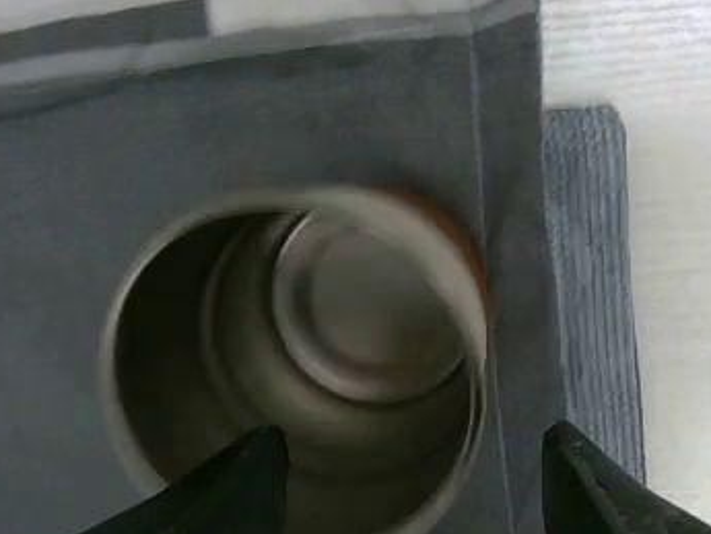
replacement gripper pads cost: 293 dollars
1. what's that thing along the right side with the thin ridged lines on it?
it's a flat, blue-grey ribbed piece of material, partly covered by the dark grey cloth.
2. What's farther from the viewpoint: pixel [112, 267] or pixel [202, 351]?
The more distant is pixel [112, 267].
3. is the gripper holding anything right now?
it doesn't look like it's gripping anything, since its two black fingers are wide apart.
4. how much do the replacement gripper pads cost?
293 dollars
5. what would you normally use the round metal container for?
it's normally used for holding drinks or other contents.
